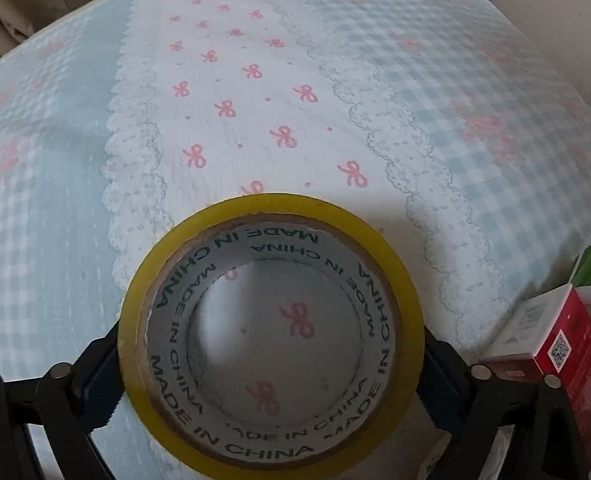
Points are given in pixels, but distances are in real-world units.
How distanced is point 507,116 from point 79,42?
35.8 centimetres

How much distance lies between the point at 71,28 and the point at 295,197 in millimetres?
345

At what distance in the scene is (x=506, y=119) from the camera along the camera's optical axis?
139 mm

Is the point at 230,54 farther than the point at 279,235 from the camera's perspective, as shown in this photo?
Yes

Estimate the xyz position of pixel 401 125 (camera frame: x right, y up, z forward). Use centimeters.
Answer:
(5.4, 5.6, 13.3)

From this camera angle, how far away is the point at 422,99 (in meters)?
0.141

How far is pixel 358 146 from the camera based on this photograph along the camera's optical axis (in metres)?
0.128

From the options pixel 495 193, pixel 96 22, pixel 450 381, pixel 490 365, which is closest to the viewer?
pixel 450 381

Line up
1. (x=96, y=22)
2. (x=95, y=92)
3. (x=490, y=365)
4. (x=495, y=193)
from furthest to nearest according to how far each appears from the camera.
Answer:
(x=96, y=22) > (x=95, y=92) > (x=495, y=193) > (x=490, y=365)

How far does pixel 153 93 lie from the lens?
0.465 feet

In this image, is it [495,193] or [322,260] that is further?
[495,193]

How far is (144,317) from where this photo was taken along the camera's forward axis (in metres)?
0.076

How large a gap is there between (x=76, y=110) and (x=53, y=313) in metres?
0.131

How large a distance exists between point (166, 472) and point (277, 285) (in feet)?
0.286

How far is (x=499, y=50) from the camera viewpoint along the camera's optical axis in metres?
0.175

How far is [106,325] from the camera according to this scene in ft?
0.322

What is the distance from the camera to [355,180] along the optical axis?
0.121 metres

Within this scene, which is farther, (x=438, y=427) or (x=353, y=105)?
(x=353, y=105)

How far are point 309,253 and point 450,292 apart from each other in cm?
5.9

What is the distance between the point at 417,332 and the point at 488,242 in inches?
2.52

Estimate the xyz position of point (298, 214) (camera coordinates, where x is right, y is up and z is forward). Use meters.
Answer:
(0.001, 0.008, 0.089)

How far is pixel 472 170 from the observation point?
0.407 feet

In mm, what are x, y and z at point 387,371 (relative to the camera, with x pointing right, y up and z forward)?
(27, -38, 76)
